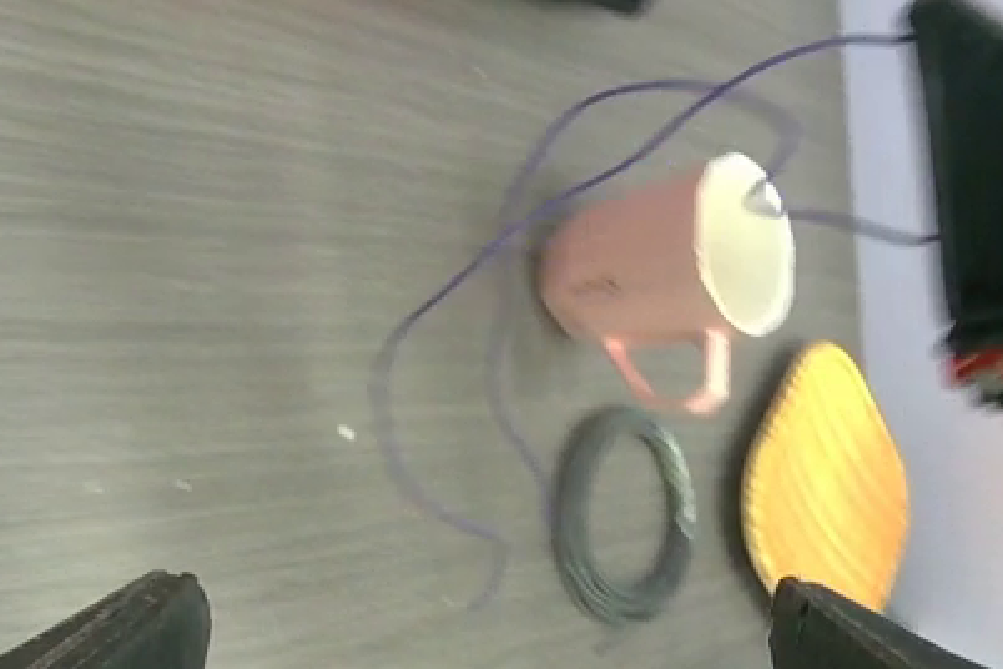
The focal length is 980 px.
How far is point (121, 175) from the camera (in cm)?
36.2
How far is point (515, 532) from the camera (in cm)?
50.4
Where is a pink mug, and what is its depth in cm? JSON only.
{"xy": [682, 260], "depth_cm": 44.1}
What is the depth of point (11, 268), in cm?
33.4
